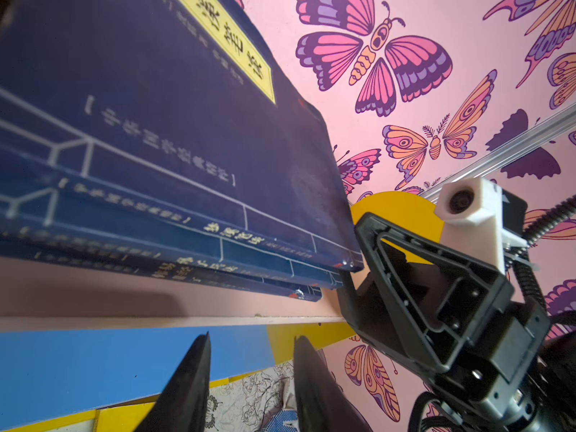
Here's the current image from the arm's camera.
depth of the point at (307, 403): 8 centimeters.
depth of the point at (186, 131): 8 centimeters.
depth of the point at (273, 106): 14 centimeters.
depth of the point at (412, 35): 41 centimeters.
depth of the point at (469, 244): 20 centimeters.
